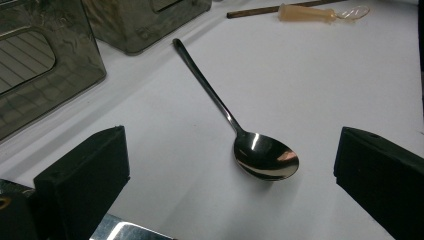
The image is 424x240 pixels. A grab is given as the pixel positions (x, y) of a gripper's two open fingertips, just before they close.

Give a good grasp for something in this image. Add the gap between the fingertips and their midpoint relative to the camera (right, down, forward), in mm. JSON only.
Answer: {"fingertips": [[245, 202], [274, 128]], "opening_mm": 65, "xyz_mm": [35, 28, 151]}

